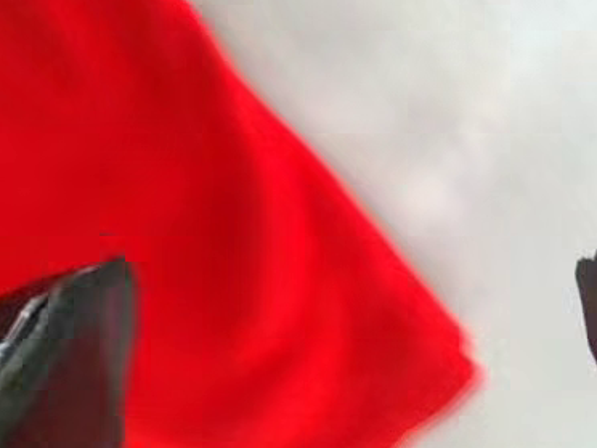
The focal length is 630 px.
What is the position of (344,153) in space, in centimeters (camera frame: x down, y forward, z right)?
(-1.6, 14.5, 1.1)

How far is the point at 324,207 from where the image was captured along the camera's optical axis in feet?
0.472

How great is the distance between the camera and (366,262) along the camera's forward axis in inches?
5.82

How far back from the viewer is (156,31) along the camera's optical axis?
0.123m

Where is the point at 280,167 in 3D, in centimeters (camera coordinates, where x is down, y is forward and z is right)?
(-1.2, 13.7, -0.4)

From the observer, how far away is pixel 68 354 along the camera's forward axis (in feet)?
0.234

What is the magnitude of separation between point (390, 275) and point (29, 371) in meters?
0.098

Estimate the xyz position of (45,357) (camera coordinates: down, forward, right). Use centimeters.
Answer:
(1.4, 6.7, -2.7)

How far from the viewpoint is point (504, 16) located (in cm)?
15.4

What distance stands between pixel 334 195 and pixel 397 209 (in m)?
0.017

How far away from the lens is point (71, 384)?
7.2cm

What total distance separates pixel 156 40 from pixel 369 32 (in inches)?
1.94

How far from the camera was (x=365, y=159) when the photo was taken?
0.147m

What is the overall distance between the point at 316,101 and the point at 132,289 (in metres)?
0.065

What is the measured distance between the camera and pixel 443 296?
15.4 centimetres

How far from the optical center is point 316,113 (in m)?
0.141
